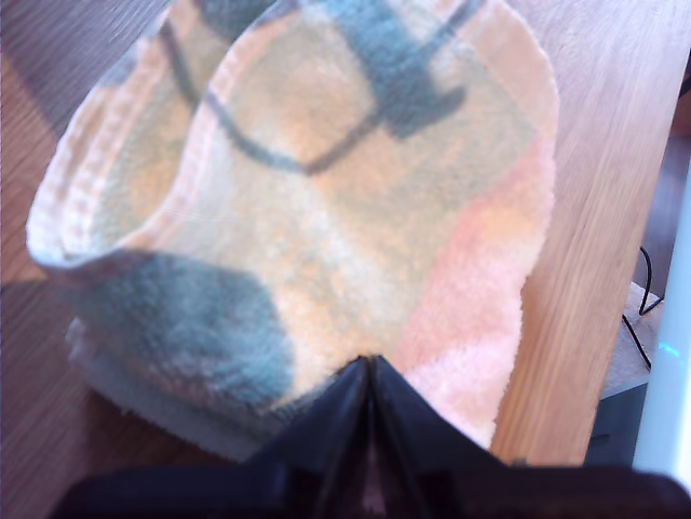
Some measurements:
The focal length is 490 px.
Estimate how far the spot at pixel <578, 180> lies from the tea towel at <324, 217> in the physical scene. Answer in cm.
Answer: 12.8
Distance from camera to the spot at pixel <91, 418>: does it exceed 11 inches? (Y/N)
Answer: N
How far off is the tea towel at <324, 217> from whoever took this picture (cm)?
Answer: 12.9
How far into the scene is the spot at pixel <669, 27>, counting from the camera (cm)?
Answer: 26.4
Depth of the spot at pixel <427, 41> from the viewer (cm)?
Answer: 13.3
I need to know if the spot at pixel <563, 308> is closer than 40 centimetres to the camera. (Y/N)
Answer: Y
